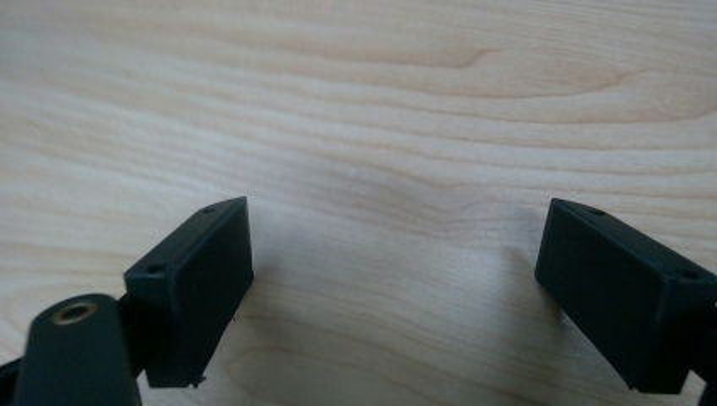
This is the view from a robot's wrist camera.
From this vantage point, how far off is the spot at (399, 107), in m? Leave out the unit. 0.13
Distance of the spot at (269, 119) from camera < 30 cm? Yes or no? Yes.
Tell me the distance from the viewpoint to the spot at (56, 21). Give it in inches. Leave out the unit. 6
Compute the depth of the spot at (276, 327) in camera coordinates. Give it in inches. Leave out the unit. 4
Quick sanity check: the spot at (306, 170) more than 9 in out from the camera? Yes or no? No.
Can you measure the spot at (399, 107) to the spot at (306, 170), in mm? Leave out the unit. 41
